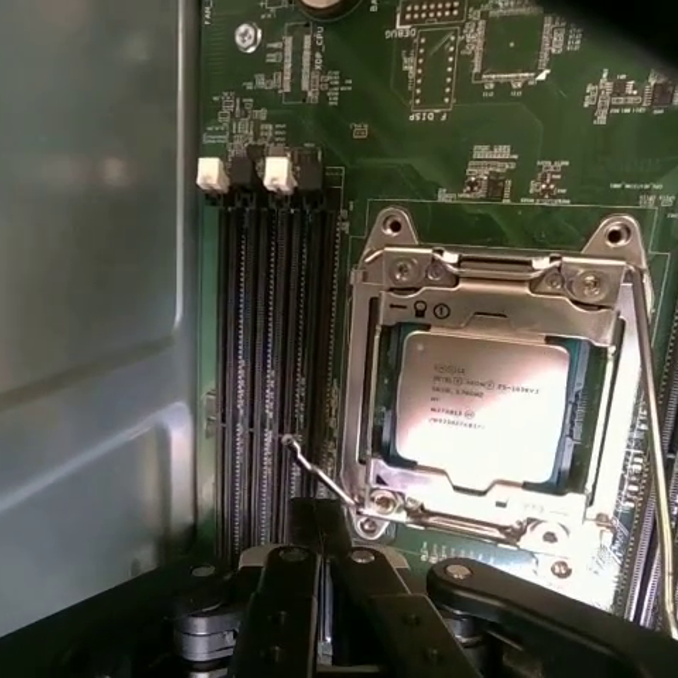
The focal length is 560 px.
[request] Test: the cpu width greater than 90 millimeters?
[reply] no
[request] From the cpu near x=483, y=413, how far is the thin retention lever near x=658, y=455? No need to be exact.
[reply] 44 millimeters
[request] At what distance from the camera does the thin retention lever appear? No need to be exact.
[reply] 141 millimeters
